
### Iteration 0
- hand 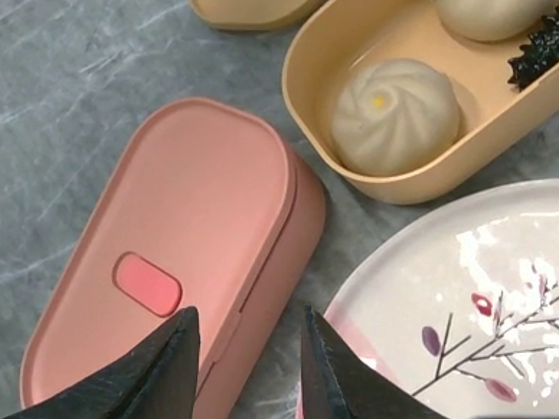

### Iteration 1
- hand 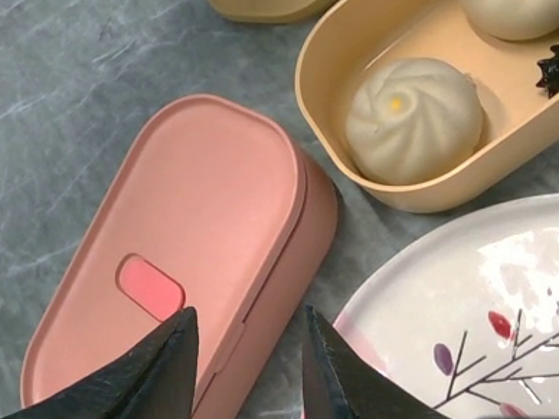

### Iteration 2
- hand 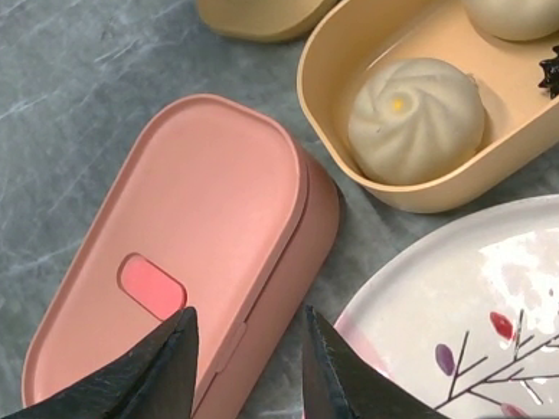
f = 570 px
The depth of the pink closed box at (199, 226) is 0.26 m.
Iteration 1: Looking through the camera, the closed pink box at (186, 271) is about 0.25 m away.
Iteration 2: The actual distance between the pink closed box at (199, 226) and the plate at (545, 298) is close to 0.15 m.
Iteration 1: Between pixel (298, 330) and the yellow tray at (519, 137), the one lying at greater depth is pixel (298, 330).
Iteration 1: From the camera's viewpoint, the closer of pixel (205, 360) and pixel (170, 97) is pixel (205, 360).
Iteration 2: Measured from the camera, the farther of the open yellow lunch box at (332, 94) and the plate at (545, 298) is the open yellow lunch box.
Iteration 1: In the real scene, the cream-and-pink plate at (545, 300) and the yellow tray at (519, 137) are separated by 0.06 m, point to point.
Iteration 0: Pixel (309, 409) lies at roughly 0.12 m from the camera.
